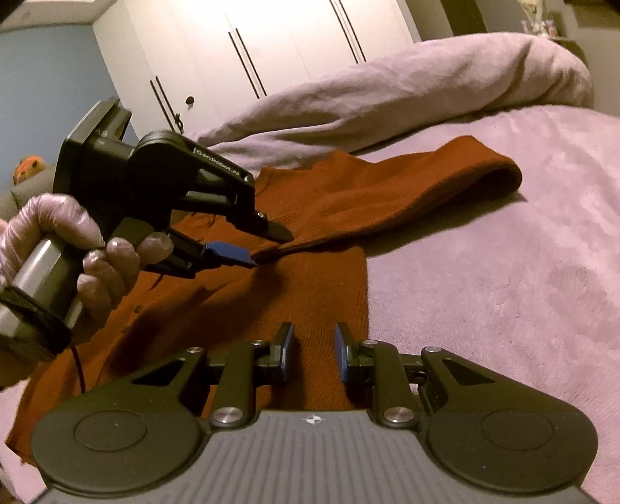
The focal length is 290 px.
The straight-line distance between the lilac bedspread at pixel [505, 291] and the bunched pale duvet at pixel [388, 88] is 0.40 m.
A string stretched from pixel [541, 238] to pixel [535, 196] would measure 0.06 m.
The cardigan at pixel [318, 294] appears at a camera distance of 0.18 m.
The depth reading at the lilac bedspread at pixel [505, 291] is 0.13 m.
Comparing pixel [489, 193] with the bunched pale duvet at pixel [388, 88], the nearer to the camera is pixel [489, 193].
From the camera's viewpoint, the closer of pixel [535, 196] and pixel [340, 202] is pixel [535, 196].
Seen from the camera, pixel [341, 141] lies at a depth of 0.45 m.
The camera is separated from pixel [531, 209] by 0.17 m.
